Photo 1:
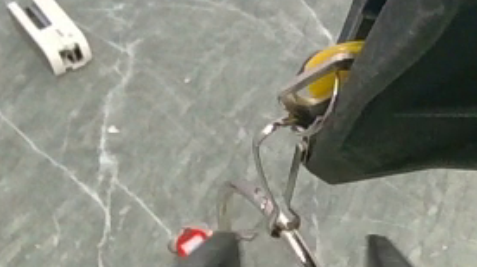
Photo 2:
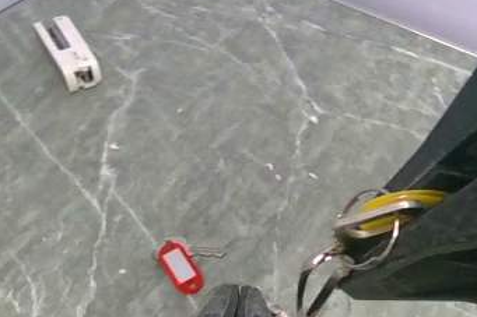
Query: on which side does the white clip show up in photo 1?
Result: left
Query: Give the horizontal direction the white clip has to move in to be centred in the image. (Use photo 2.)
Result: right
